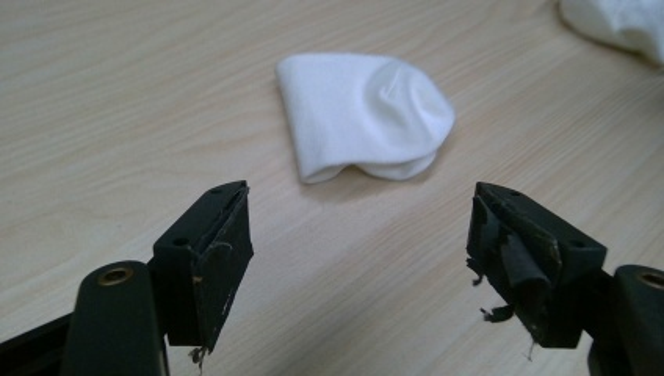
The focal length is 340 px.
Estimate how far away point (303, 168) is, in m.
0.170
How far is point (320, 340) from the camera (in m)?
0.135
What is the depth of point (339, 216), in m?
0.164
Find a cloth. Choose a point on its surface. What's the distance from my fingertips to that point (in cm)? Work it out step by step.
Where the fingertips would meet: pixel (361, 210), depth ≈ 11.4 cm
Cloth: pixel (370, 112), depth ≈ 18.1 cm
Ahead = object depth − fingertip depth = 18.1 − 11.4 = 6.7 cm
Right of the fingertips ≈ 1.1 cm
Down from the fingertips ≈ -4.8 cm
Distance = √(ahead² + right² + down²) = √(6.7² + 1.1² + (-4.8)²) = 8.3 cm
